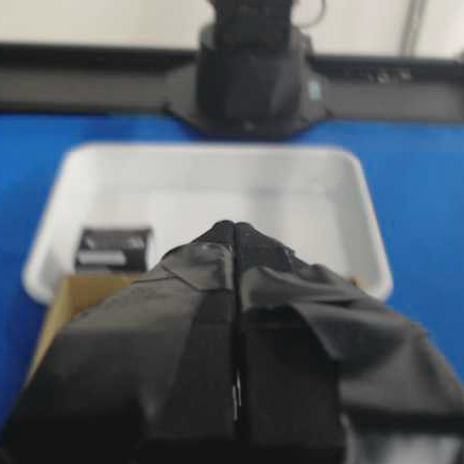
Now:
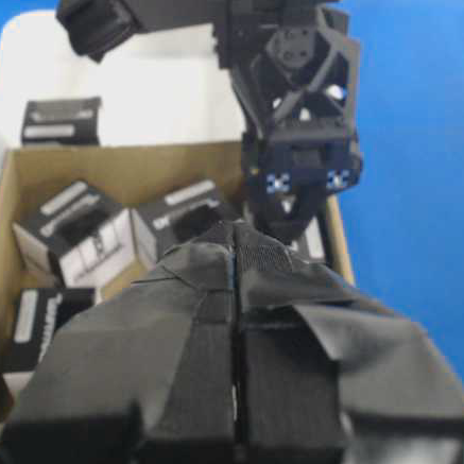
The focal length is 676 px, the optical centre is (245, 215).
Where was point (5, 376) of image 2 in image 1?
out of view
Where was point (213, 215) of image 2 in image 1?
hidden
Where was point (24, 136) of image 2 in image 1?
[78, 261]
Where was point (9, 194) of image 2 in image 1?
[59, 317]
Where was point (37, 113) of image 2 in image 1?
[90, 238]
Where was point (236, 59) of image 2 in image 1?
moved
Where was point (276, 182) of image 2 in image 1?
hidden
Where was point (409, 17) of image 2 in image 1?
[444, 163]
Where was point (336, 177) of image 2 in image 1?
hidden
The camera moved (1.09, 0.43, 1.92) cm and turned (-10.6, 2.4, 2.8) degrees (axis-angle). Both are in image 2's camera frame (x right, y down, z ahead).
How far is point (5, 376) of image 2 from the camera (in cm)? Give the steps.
Same point in image 1: out of view, so can't triangulate
Depth ≈ 37.2 cm
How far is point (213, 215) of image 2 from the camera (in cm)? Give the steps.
Same point in image 1: hidden, so can't triangulate
Depth ≈ 46.1 cm
